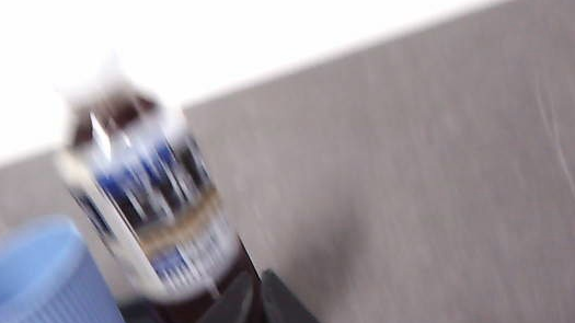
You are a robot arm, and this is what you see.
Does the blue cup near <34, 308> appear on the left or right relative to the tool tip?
left
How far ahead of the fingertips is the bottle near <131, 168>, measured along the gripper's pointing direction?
roughly 8.4 centimeters
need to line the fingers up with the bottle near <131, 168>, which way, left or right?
left
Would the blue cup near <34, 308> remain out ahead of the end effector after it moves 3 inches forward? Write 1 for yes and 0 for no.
1
